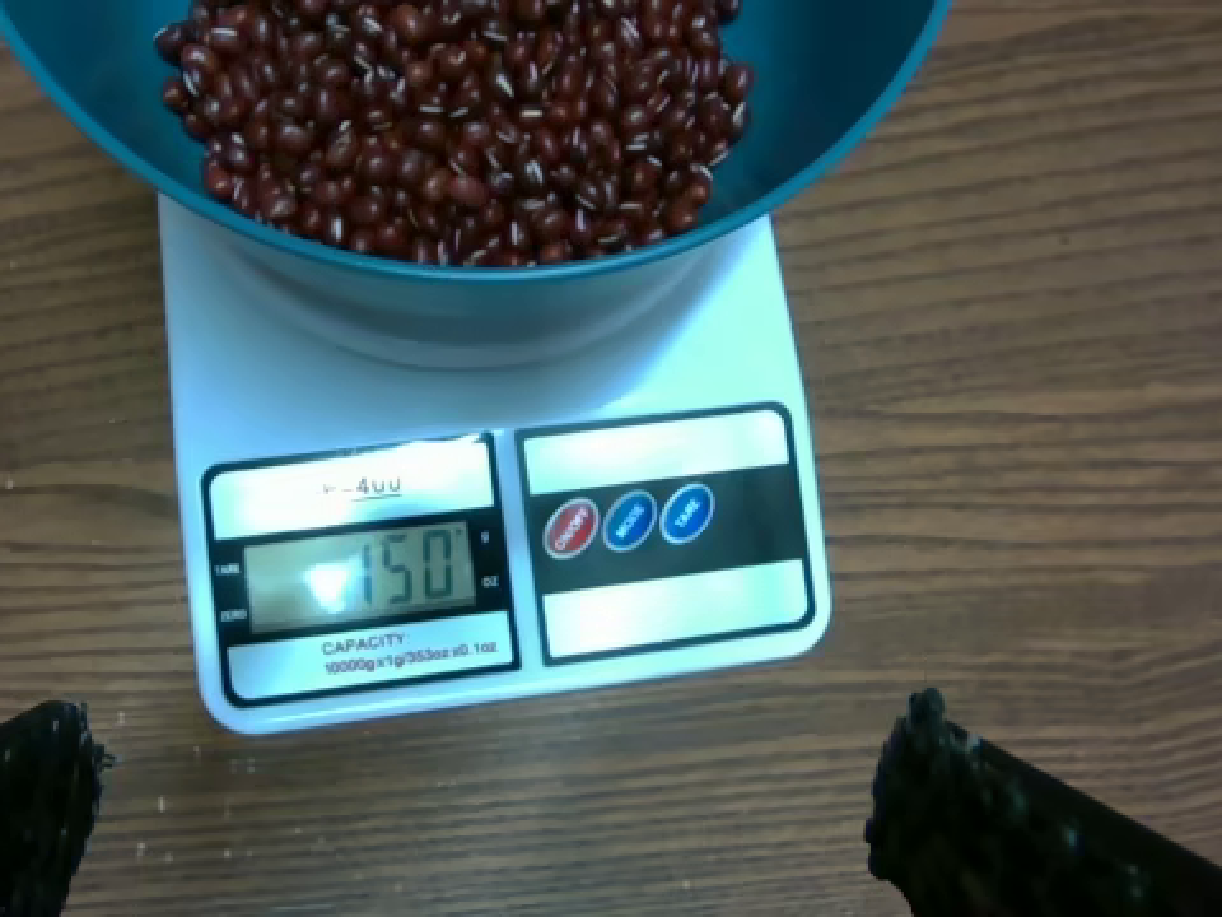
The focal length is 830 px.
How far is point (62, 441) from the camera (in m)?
0.210
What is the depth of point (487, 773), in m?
0.204
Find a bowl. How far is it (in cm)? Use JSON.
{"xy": [836, 52], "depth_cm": 15.7}
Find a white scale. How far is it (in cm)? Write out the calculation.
Position in the image: (502, 533)
Endpoints: (179, 469), (805, 406)
Span in the image = √((805 − 179)² + (469 − 406)²) = 629 px
Physical span ≈ 15.1 cm
Distance = focal length × physical span ÷ span in the image = 830 × 15.1 ÷ 629 = 19.9 cm
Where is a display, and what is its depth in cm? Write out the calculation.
Position in the image: (365, 574)
Endpoints: (249, 591), (468, 561)
Span in the image = √((468 − 249)² + (591 − 561)²) = 221 px
Physical span ≈ 5.1 cm
Distance = focal length × physical span ÷ span in the image = 830 × 5.1 ÷ 221 = 19.2 cm
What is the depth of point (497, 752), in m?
0.205
